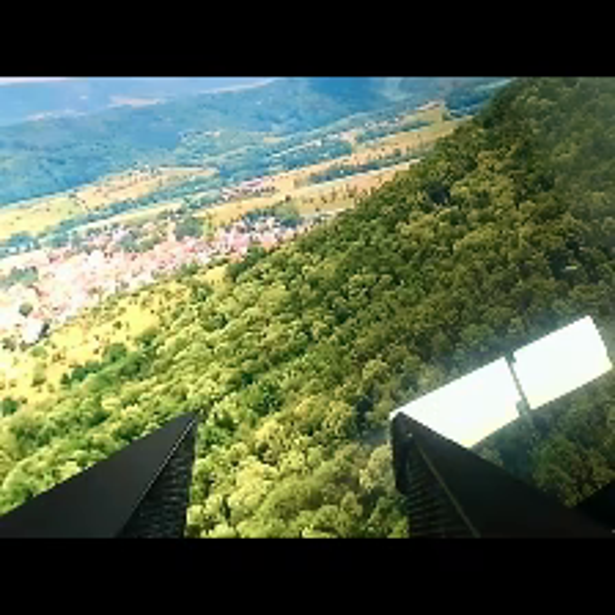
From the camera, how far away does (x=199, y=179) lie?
475 mm

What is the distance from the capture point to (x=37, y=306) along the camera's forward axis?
41.3cm

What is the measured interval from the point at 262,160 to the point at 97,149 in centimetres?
12.0

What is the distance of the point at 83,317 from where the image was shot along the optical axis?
0.42m

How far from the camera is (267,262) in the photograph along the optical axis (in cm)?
46.7

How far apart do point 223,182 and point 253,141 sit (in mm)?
45

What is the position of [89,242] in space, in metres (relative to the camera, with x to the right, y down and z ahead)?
(-0.131, -0.050, 0.435)

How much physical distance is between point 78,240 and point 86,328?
6.1 centimetres

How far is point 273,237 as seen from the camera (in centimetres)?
48.3

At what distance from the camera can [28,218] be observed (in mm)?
425

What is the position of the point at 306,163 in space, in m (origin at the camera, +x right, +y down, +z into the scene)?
(0.014, -0.120, 0.510)

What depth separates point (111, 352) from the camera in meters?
0.41

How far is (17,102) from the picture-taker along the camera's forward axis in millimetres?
440

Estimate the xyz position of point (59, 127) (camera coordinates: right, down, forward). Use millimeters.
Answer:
(-155, -130, 447)

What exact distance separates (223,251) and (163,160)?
0.08 meters

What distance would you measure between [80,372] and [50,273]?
69mm

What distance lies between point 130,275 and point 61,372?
7.9 cm

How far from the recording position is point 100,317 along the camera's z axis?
421 millimetres
